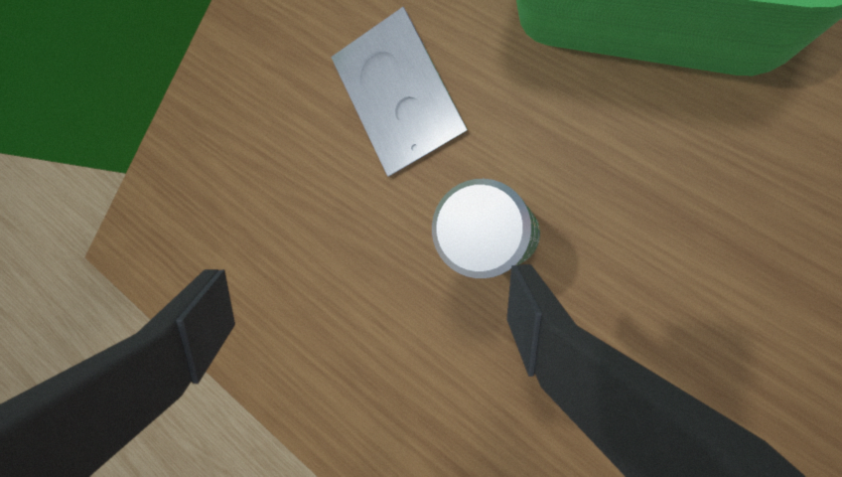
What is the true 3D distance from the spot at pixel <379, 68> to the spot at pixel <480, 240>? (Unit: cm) 22.8
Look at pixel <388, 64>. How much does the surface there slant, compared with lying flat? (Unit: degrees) 0
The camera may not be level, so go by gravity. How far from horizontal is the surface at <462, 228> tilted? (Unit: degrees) 0
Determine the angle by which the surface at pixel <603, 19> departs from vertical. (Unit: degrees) 0
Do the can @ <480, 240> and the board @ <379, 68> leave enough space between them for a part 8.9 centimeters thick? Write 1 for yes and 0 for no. 0
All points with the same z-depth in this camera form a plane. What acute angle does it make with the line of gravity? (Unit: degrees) 73
